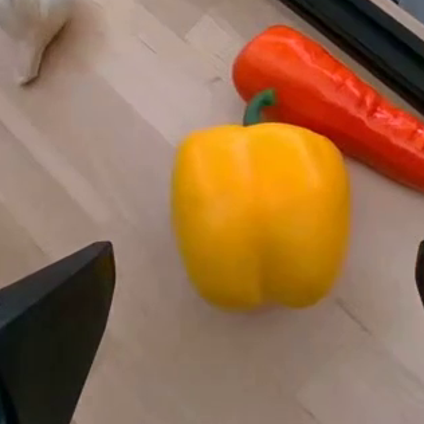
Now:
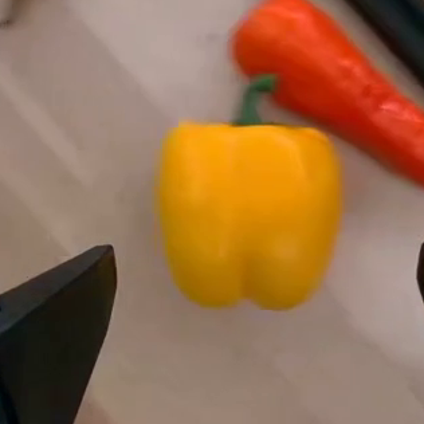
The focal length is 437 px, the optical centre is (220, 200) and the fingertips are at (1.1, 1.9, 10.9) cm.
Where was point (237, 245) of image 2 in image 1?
[252, 240]
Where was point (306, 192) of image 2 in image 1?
[315, 179]
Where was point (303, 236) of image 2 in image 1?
[317, 224]
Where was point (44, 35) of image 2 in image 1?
[64, 91]
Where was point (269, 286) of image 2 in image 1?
[287, 282]
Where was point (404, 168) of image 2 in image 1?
[404, 173]
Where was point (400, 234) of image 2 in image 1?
[407, 242]
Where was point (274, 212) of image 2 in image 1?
[285, 199]
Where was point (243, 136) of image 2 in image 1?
[250, 133]
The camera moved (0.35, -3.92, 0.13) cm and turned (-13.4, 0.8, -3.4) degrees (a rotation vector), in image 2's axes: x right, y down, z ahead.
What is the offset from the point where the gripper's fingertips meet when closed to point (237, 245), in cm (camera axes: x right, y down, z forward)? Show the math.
In image 1: (252, 240)
Lens distortion: small
Without the rotation = (252, 240) rotated by (13.4, -0.8, 3.4) degrees = (247, 139)
Shift in y = 139 - 245 = -106 px
Pixels from centre = 139 - 200 = -61 px
Depth = (focal length * move down - pixels from centre * move ahead) / shift = (437 * (-3.92) - (-61) * 0.13) / (-106) = (-1713.04 - (-7.93)) / (-106) = -1705.11 / (-106) = 16.1 cm
Right of the camera = (x - centre x) * depth / focal length = (237 - 220) * 16.1 / 437 = 0.6 cm
Down from the camera = (y - centre y) * depth / focal length = (245 - 200) * 16.1 / 437 = 1.7 cm
Offset = (right, down, depth) - fingertips = (0.6, 1.7, 16.1) - (1.1, 1.9, 10.9) = (-0.5, -0.2, 5.2) cm
Would closing now pinch that exact spot? no
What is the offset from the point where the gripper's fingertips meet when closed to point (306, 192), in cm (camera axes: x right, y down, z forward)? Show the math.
In image 1: (315, 179)
Lens distortion: small
Without the rotation = (315, 179) rotated by (13.4, -0.8, 3.4) degrees = (316, 80)
Shift in y = 80 - 192 = -112 px
Pixels from centre = 80 - 200 = -120 px
Depth = (focal length * move down - pixels from centre * move ahead) / shift = (437 * (-3.92) - (-120) * 0.13) / (-112) = (-1713.04 - (-15.6)) / (-112) = -1697.44 / (-112) = 15.2 cm
Right of the camera = (x - centre x) * depth / focal length = (306 - 220) * 15.2 / 437 = 3.0 cm
Down from the camera = (y - centre y) * depth / focal length = (192 - 200) * 15.2 / 437 = -0.3 cm
Offset = (right, down, depth) - fingertips = (3.0, -0.3, 15.2) - (1.1, 1.9, 10.9) = (1.9, -2.2, 4.3) cm
Would closing now pinch that exact spot? no
